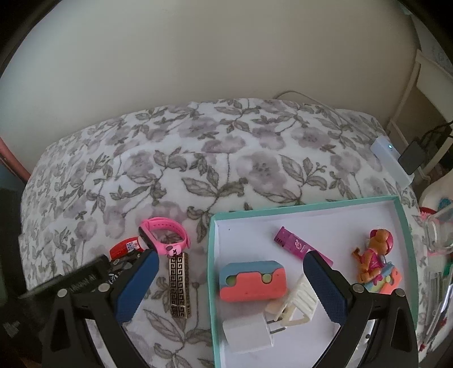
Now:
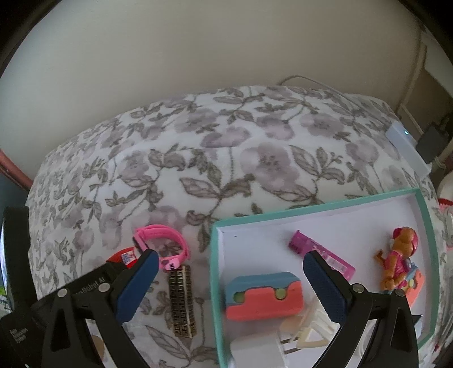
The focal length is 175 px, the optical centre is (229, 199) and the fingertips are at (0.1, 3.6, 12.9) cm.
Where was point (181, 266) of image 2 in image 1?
[181, 253]
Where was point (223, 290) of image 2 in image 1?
[218, 274]
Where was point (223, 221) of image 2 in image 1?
[219, 214]
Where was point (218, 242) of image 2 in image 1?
[215, 233]
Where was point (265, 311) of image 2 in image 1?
[253, 293]
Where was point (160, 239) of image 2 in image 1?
[162, 230]
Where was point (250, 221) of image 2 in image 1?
[243, 216]
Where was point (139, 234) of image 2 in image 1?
[145, 224]
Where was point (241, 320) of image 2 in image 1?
[232, 301]
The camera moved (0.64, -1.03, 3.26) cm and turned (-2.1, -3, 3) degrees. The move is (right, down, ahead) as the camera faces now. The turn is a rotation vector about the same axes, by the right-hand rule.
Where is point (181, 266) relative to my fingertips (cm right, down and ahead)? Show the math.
Same point in image 1: (181, 253)
Lens distortion: too large to triangulate
Estimated depth ~ 16.6 cm
Right of the camera ~ -5.0 cm
Down from the camera ~ 6.9 cm
From the fingertips = (right, down, depth) - fingertips = (-5.0, 6.9, 16.6) - (0.1, 3.6, 12.9) = (-5.1, 3.3, 3.7) cm
Between the fingers? no
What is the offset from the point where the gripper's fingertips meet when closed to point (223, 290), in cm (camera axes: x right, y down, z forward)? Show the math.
Same point in image 1: (218, 274)
Lens distortion: too large to triangulate
Estimated depth ~ 15.5 cm
Right of the camera ~ -0.6 cm
Down from the camera ~ 8.9 cm
From the fingertips = (right, down, depth) - fingertips = (-0.6, 8.9, 15.5) - (0.1, 3.6, 12.9) = (-0.7, 5.3, 2.6) cm
Between the fingers? no
